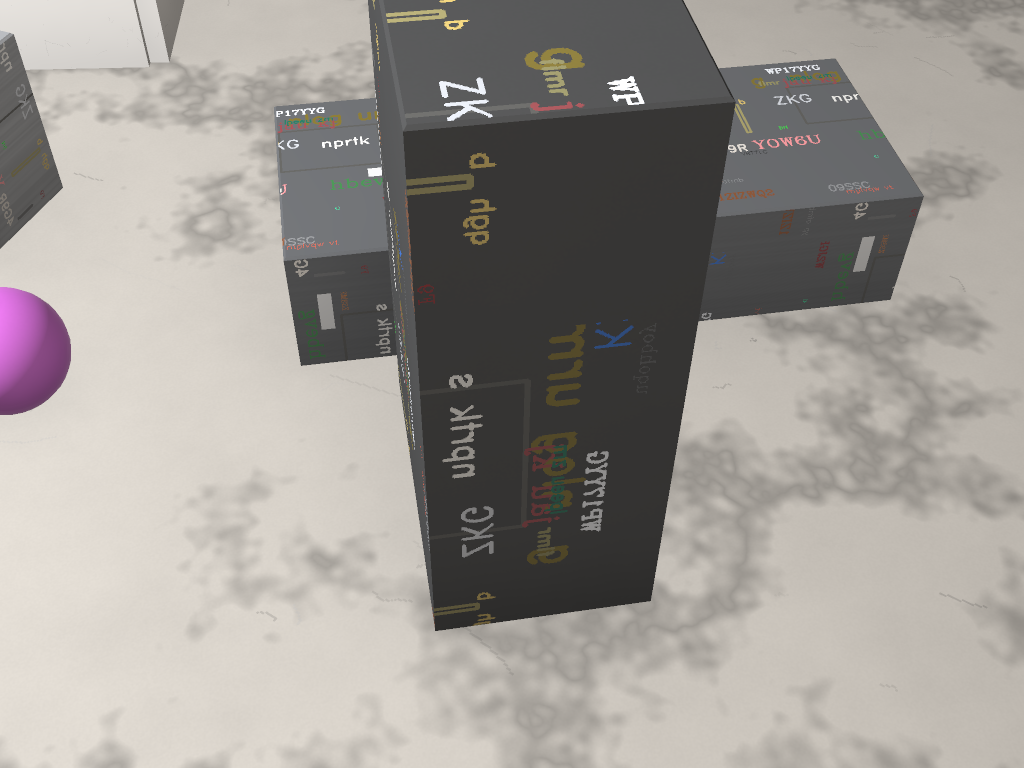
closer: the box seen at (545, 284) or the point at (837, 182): The box seen at (545, 284)
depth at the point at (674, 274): 0.25 meters
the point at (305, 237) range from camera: 0.38 meters
